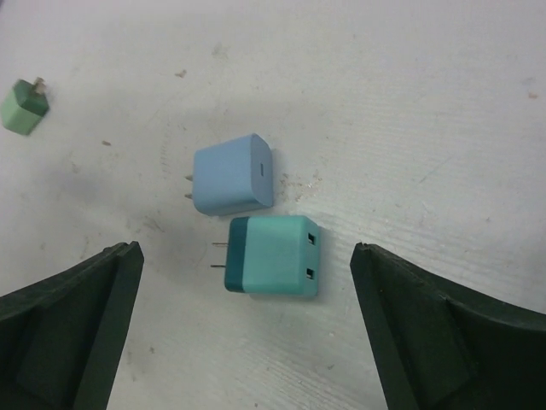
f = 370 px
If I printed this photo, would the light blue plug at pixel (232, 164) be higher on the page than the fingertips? Yes.
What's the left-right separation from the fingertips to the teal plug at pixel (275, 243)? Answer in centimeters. That's 1.4 cm right.
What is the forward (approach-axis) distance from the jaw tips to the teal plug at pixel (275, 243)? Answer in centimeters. 2.4 cm more.
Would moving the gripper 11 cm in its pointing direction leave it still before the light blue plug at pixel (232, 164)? No
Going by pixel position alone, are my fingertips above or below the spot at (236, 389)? The fingertips appear above the spot at (236, 389) in the image.
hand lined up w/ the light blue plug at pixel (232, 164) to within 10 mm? No
